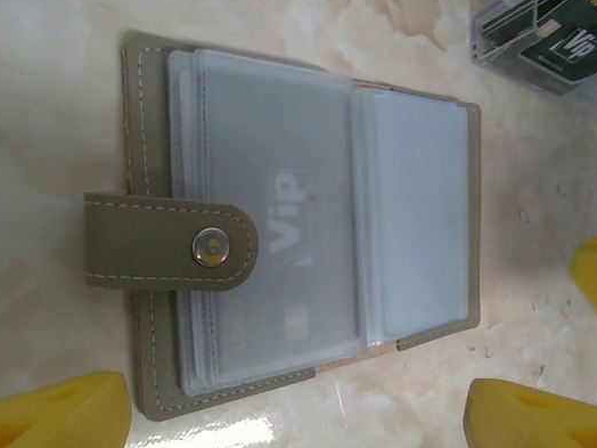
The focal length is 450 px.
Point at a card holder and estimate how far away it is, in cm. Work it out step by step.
Position in the image: (349, 176)
Opposite edges: (280, 384), (283, 62)
Size in the image = sqrt((283 - 280)^2 + (384 - 62)^2) = 322 px
Real size ≈ 10.1 cm
Depth = focal length * real size / size in the image = 450 * 10.1 / 322 = 14.1 cm
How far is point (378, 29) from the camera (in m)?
0.180
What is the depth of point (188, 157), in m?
0.122
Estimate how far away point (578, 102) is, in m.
0.287
